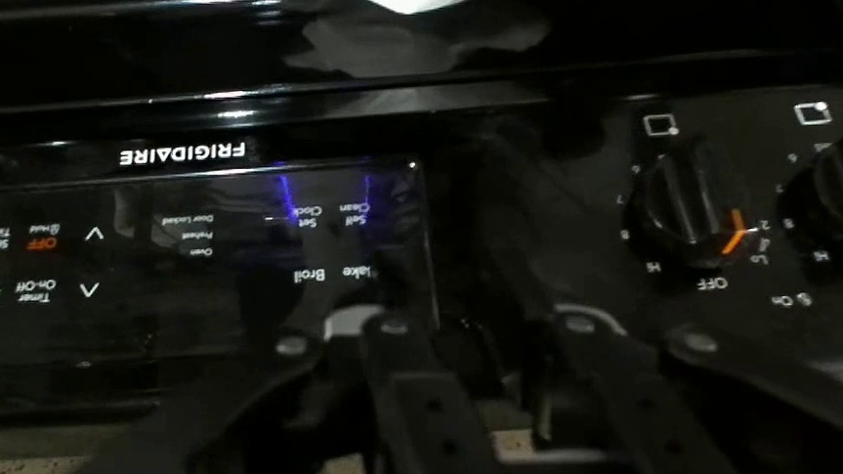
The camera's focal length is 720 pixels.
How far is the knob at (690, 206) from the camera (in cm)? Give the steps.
Actual size ~ 5.4 cm
Endpoints: (661, 155), (724, 264)
Size in pixels = sqrt((724 - 661)**2 + (264 - 155)**2) = 126 px
Distance from the camera = focal length * actual size / size in pixels = 720 * 5.4 / 126 = 30.9 cm
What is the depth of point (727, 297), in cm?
31.0
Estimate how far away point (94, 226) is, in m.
0.347
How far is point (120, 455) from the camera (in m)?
0.094
